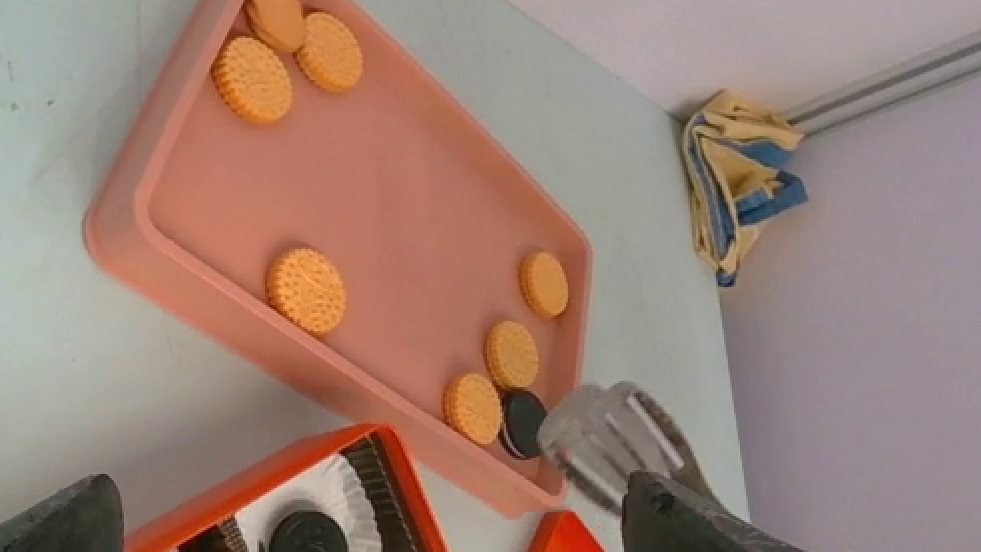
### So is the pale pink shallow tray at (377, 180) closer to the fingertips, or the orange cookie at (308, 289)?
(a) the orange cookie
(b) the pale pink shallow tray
a

